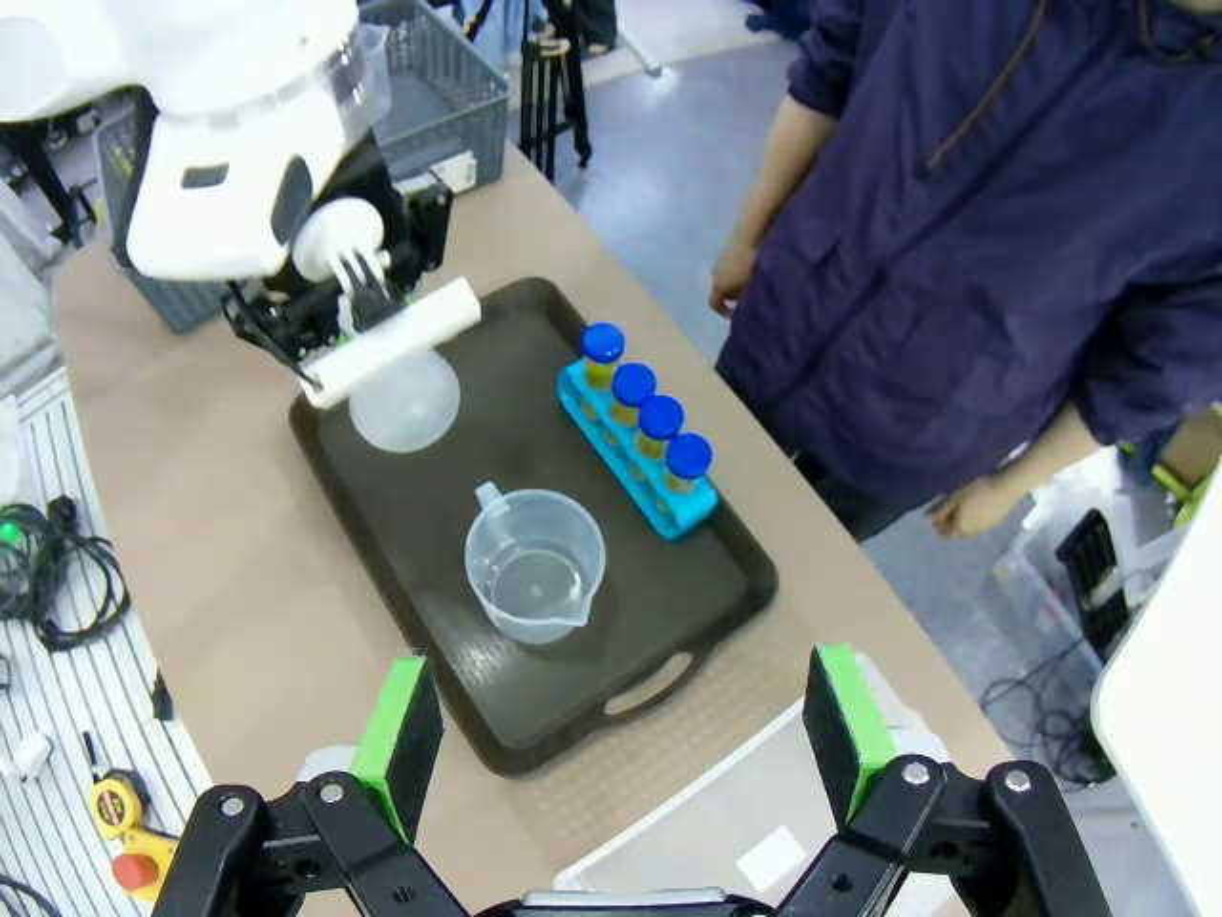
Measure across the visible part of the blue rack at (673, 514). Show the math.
Physical span ≈ 17.5 cm
Opposite edges: (567, 366), (697, 524)
Apparent span = sqrt((697 - 567)^2 + (524 - 366)^2) = 205 px
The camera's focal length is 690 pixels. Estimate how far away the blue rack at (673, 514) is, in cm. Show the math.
Distance = focal length * physical span / apparent span = 690 * 17.5 / 205 = 58.9 cm
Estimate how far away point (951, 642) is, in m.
1.546
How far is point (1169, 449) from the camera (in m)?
1.726
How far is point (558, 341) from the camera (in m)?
0.670
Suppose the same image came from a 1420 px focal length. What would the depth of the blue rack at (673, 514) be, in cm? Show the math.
Distance = focal length * physical span / apparent span = 1420 * 17.5 / 205 = 121.2 cm
